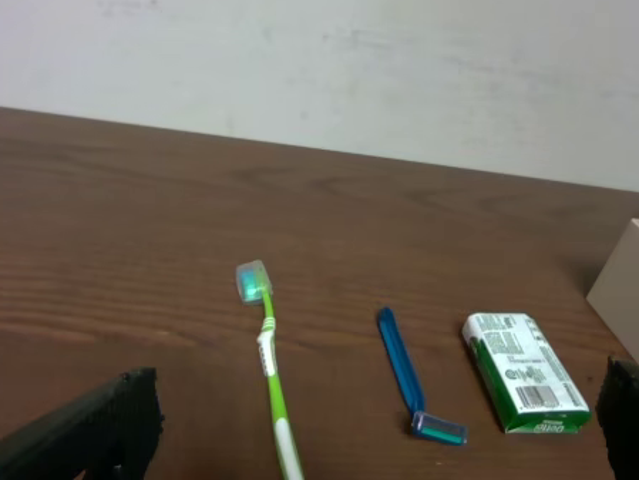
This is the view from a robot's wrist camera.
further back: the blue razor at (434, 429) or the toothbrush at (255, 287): the toothbrush
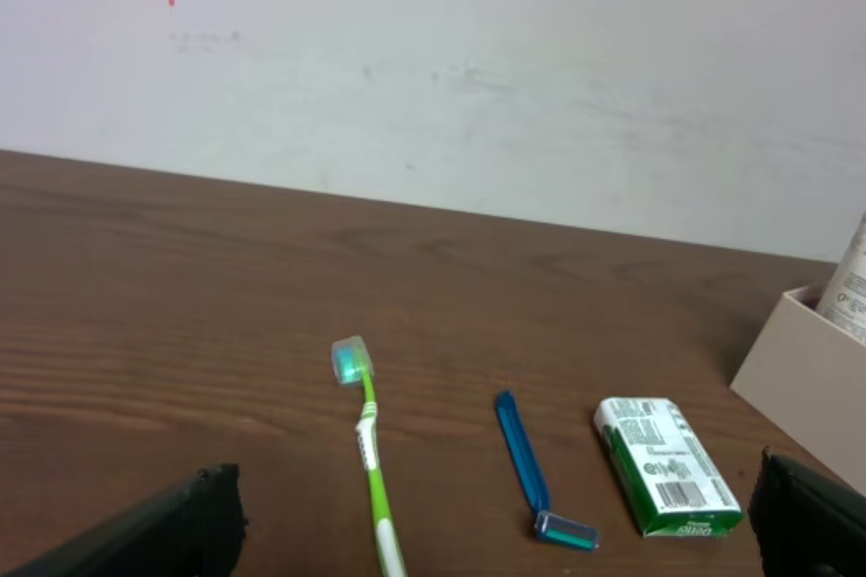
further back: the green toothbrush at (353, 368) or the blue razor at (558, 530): the green toothbrush
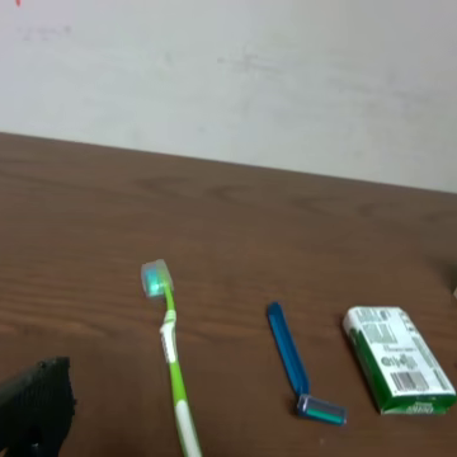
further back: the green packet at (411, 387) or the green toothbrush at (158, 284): the green toothbrush
